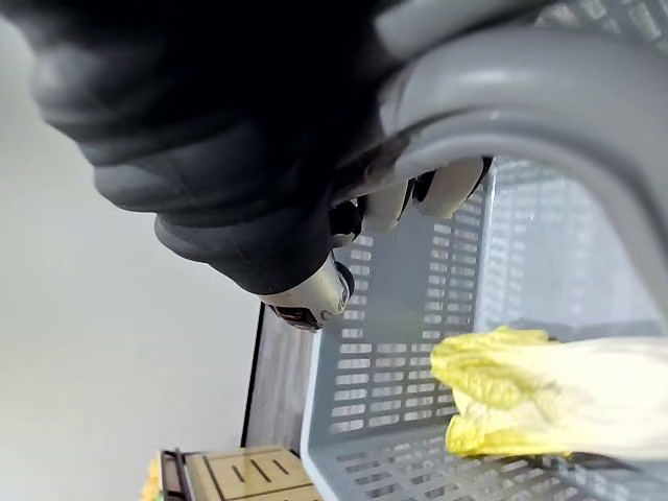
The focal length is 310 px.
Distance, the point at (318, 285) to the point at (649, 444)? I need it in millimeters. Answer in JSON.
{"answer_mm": 260}

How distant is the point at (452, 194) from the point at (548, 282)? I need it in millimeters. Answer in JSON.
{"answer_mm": 246}

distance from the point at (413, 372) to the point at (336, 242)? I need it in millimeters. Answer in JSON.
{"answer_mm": 238}

